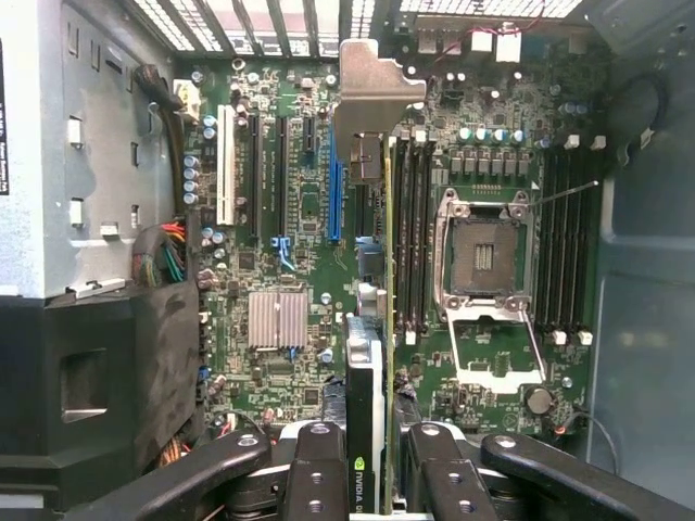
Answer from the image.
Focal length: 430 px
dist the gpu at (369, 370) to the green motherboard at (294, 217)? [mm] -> 216 millimeters.
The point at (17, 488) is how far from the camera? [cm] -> 19.8 centimeters.
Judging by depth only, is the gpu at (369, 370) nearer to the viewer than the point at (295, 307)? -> Yes.
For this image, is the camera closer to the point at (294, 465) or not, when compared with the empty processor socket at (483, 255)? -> Yes.
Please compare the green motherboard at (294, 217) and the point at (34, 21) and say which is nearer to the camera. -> The point at (34, 21).
